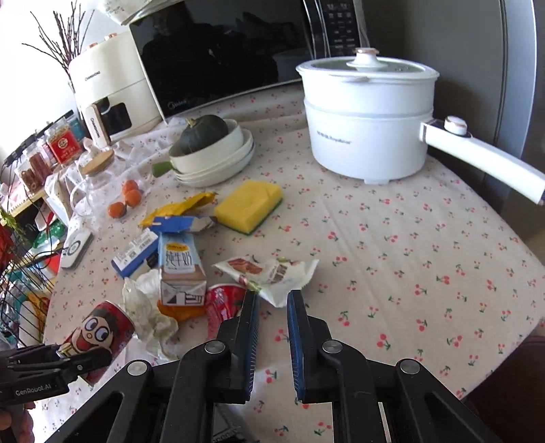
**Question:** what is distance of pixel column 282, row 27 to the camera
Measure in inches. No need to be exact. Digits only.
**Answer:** 14

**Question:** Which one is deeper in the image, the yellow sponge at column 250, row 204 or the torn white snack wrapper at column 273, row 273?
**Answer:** yellow sponge

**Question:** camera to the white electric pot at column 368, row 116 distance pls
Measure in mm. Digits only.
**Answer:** 263

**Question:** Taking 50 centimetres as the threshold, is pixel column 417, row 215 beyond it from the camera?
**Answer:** no

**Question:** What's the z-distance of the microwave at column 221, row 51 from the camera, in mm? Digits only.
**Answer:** 387

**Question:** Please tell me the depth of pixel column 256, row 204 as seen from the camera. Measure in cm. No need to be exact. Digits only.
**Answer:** 32

